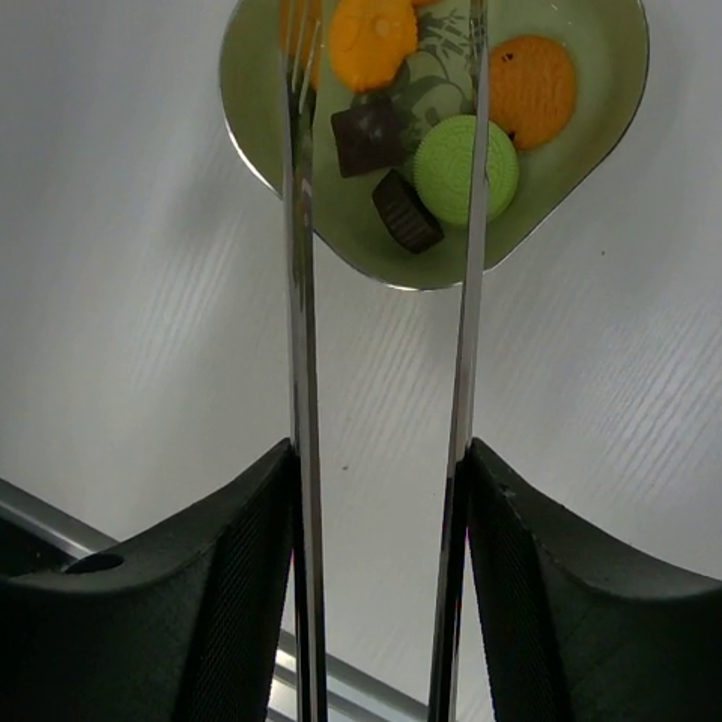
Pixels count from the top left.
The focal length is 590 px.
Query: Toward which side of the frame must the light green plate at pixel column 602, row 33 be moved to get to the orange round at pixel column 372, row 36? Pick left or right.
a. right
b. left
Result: b. left
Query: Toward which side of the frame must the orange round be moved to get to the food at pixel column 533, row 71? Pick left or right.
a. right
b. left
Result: a. right
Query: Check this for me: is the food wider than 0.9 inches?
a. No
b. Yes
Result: b. Yes
